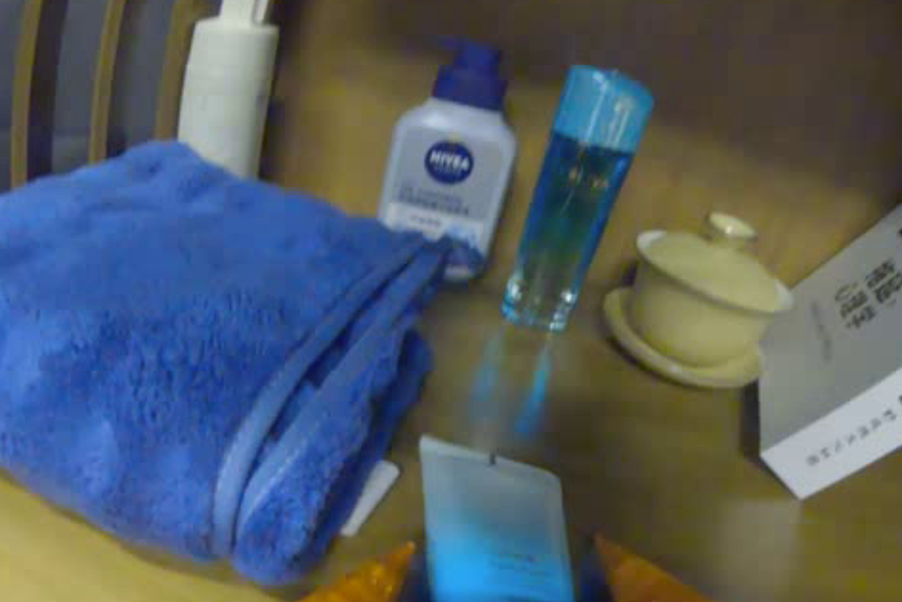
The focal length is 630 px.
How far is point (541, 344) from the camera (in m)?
0.292
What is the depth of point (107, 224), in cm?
16.7
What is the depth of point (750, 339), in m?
0.263
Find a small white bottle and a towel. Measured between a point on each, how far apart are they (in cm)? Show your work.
Small white bottle: at (451, 148), depth ≈ 27.5 cm
Towel: at (138, 320), depth ≈ 13.4 cm
Gap in the image plane ≈ 11.0 cm
Depth gap = 27.5 − 13.4 = 14.1 cm
Straight-line distance = √(gap in the image plane² + depth gap²) = √(11.0² + 14.1²) = 17.9 cm
